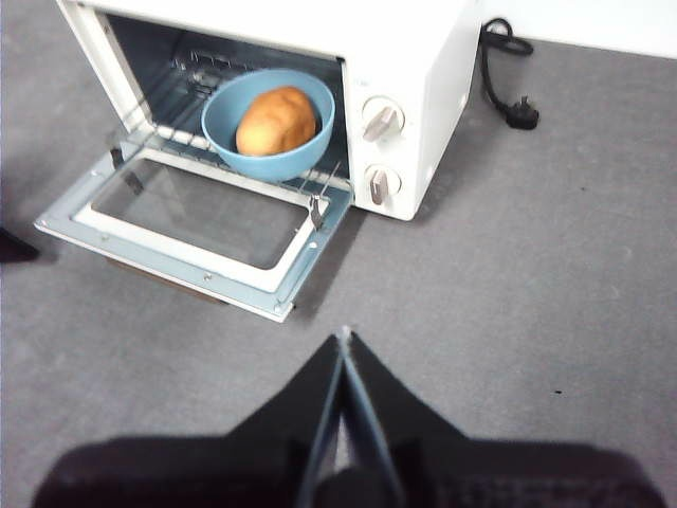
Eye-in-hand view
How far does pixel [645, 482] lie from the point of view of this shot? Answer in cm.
5.5 centimeters
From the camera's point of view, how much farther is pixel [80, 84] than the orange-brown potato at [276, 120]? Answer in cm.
28.2 centimeters
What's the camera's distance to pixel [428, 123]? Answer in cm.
41.6 centimeters
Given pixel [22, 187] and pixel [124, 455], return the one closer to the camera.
pixel [124, 455]
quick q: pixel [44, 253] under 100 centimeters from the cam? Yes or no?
yes
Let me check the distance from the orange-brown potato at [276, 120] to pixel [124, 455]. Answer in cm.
38.5 centimeters
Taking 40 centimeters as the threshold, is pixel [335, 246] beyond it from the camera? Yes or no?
yes
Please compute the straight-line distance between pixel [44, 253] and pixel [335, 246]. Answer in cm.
31.8 centimeters
